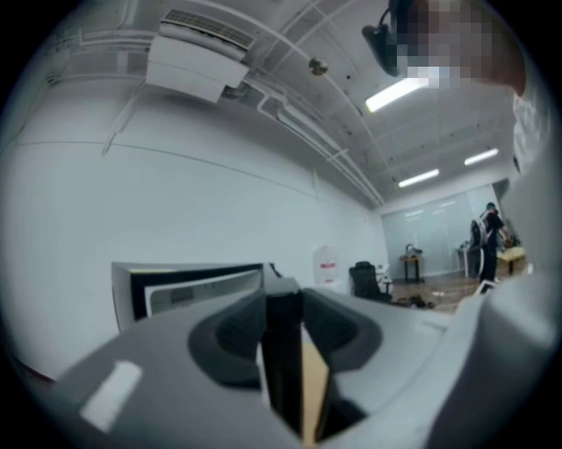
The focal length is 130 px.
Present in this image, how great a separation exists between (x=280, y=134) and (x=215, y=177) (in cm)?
148.4

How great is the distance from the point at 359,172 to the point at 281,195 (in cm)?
189.8

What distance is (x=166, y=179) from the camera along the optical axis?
82.8 centimetres

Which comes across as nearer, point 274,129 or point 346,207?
point 274,129

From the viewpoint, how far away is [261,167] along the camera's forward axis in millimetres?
1512

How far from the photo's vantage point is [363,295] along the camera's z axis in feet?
6.689

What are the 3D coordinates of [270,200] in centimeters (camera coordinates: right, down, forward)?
(-12.8, -28.0, 147.3)

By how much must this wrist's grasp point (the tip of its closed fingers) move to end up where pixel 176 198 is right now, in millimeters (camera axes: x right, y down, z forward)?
(-828, -260, 752)

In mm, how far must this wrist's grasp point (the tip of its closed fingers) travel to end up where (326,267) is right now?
1629

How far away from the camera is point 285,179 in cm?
174.3

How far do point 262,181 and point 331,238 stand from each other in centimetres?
142.9

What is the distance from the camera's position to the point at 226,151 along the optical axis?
1244 millimetres

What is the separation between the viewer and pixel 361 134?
2486 mm

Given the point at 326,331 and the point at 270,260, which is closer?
the point at 326,331

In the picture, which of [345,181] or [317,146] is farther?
[345,181]

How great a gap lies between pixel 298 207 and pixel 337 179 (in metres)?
1.834

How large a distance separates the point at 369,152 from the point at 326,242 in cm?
303.7

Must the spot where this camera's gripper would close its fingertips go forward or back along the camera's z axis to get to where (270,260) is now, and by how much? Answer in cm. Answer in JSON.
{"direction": "forward", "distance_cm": 117.6}

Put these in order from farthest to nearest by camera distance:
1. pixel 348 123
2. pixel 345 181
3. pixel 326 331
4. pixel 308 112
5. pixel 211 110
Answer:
pixel 345 181
pixel 348 123
pixel 308 112
pixel 211 110
pixel 326 331

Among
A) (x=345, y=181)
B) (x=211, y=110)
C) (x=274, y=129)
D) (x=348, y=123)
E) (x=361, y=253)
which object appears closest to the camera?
(x=211, y=110)

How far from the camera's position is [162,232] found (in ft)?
2.477

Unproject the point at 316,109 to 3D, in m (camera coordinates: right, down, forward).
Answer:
(0.523, -1.732, 1.560)

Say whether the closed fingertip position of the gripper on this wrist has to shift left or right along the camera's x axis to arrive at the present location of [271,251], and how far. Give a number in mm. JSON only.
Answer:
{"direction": "left", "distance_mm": 106}

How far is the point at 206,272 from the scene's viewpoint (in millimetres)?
255

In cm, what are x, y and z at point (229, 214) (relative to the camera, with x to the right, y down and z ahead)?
(-46.2, -9.6, 113.3)

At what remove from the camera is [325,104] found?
170.1 cm

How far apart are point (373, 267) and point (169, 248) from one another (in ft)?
9.764
